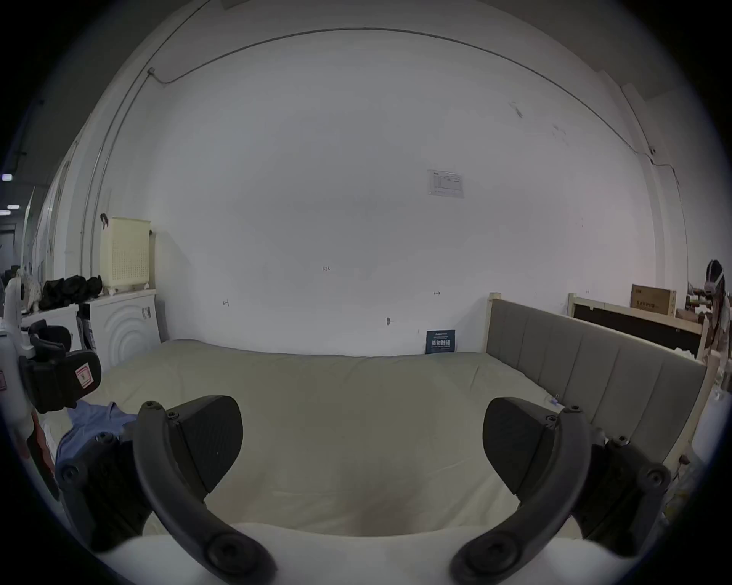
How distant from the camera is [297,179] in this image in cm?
107.1

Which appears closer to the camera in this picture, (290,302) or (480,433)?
(480,433)

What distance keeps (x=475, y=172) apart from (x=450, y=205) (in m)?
0.304

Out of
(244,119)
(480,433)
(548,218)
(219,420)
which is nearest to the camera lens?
(219,420)

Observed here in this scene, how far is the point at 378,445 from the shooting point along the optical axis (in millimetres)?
477

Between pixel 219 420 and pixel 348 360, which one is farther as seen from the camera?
pixel 348 360

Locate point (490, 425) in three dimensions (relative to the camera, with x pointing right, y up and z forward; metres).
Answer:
(0.055, -0.059, 0.074)

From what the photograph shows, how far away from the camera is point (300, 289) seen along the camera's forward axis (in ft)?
3.731

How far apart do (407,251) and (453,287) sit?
33.2cm

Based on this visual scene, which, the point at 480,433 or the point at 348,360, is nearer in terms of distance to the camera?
the point at 480,433

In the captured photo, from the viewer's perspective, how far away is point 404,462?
415 mm

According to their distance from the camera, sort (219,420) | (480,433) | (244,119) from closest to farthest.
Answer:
(219,420)
(480,433)
(244,119)

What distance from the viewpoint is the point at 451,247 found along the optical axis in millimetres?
1133

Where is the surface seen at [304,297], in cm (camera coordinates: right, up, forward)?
(-33.4, -2.4, 114.2)

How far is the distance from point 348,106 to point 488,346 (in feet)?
5.419

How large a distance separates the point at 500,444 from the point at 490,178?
147.3 cm

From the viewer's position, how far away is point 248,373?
0.829 meters

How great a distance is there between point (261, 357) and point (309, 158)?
1130mm

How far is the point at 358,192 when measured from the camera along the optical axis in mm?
1091

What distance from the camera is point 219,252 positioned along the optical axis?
110.7 centimetres

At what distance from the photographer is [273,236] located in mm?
1103

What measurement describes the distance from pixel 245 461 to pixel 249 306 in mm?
928

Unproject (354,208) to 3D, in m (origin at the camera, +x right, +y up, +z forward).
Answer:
(-0.063, 0.448, 1.101)
